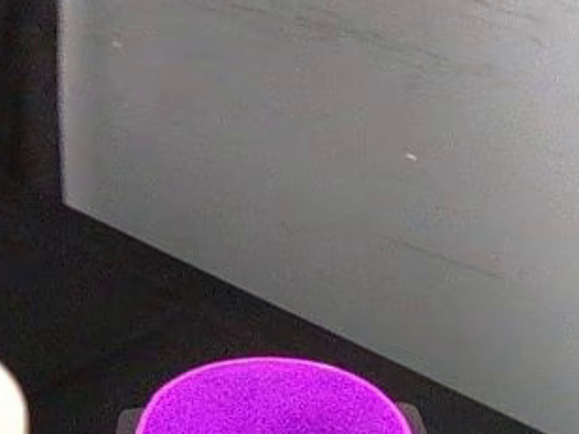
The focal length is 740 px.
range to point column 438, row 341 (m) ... 0.787
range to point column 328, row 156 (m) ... 0.795
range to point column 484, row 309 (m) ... 0.752
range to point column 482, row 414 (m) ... 0.430
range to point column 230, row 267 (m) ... 0.907
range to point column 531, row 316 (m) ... 0.730
